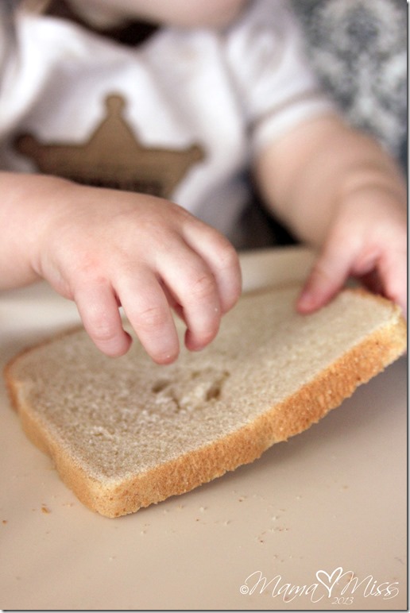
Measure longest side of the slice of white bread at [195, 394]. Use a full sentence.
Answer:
Physically, the slice of white bread at [195, 394] is about 113 mm in length.
